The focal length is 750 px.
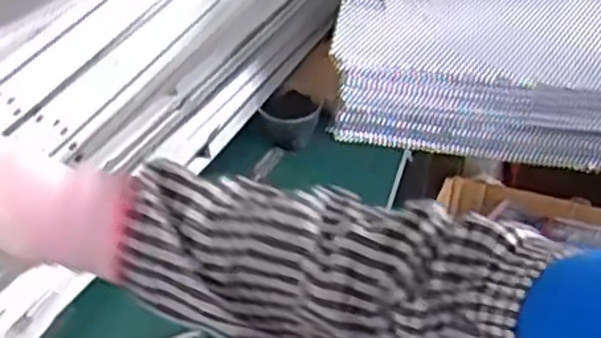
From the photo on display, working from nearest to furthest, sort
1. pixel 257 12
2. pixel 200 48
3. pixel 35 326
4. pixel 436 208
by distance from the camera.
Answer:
pixel 436 208
pixel 35 326
pixel 200 48
pixel 257 12

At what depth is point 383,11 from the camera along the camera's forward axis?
0.783 meters

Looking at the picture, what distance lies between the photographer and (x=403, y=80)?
2.402 ft

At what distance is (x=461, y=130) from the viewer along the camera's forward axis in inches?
30.02

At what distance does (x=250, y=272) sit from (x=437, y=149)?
410 mm

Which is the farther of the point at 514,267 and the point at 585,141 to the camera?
the point at 585,141

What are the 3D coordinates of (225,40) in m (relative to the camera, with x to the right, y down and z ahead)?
(-0.076, -0.133, 0.805)

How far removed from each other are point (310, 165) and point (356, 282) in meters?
0.411

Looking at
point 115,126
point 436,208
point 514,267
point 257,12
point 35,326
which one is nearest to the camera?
point 514,267

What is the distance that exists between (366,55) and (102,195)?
38.5 cm

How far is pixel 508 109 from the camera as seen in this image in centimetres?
72.8

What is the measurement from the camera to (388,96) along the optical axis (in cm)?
75.2

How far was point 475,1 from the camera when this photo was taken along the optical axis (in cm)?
80.6

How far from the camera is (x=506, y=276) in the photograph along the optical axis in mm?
371

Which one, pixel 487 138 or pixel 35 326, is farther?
pixel 487 138

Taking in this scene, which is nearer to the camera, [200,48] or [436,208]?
[436,208]

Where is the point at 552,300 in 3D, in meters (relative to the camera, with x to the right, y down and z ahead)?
(0.121, 0.063, 0.344)

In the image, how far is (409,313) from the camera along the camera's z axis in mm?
390

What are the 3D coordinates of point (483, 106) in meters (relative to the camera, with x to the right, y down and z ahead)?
(0.182, -0.062, 0.732)

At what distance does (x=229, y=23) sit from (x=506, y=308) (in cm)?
54.6

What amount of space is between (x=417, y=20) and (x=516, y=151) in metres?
0.171

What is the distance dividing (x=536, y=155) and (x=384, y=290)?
42.2cm

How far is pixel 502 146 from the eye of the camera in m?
0.768
